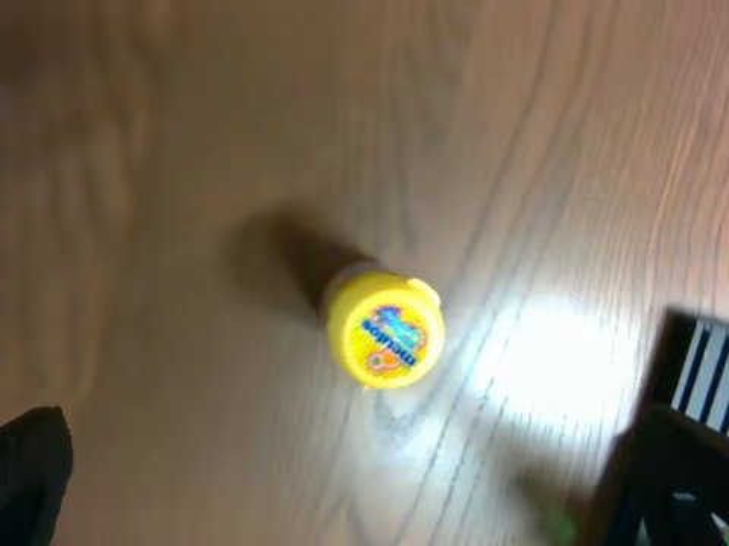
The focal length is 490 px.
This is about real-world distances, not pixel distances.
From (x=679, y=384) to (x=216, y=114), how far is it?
1.212 ft

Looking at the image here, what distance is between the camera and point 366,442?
0.337 meters

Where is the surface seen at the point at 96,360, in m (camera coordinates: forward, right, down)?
(0.303, -0.167, 0.054)

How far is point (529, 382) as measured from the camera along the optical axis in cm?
34.9

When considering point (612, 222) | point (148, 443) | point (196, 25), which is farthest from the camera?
point (612, 222)

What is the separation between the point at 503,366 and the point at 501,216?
0.104 metres

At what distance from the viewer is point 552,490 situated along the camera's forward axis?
14.34 inches

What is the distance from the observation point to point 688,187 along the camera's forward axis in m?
0.350

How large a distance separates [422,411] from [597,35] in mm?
279

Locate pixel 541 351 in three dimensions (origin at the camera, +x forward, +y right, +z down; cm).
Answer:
(34.8, 12.5, 5.5)

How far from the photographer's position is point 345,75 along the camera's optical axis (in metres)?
0.303

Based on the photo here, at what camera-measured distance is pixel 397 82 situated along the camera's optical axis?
309 millimetres

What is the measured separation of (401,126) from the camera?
313mm

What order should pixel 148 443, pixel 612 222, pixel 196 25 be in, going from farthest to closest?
pixel 612 222 > pixel 148 443 > pixel 196 25

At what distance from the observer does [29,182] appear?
28.4 cm

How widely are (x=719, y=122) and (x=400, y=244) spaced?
0.807 feet

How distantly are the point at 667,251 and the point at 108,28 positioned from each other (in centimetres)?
39.4

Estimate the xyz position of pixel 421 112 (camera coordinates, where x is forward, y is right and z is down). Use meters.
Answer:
(0.314, 0.036, -0.102)

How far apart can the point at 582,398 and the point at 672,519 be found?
0.972 feet

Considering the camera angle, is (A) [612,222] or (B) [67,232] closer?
(B) [67,232]

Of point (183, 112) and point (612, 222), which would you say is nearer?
point (183, 112)

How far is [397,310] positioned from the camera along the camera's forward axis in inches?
9.03
